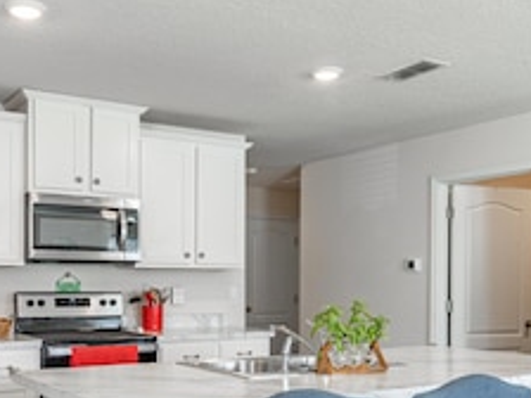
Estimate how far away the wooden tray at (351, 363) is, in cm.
252.4
